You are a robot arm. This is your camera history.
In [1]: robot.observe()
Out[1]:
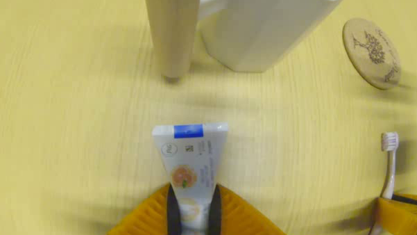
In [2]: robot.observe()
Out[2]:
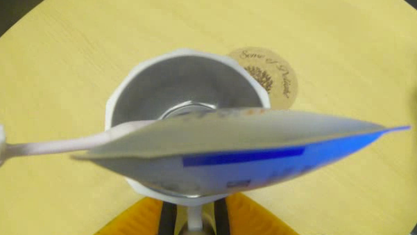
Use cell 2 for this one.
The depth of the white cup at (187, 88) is 14.4 cm.
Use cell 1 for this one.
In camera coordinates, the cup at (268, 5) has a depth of 9.5 cm.
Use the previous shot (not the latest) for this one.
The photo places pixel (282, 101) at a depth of 18.8 cm.
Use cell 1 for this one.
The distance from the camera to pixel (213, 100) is 18.3 cm.
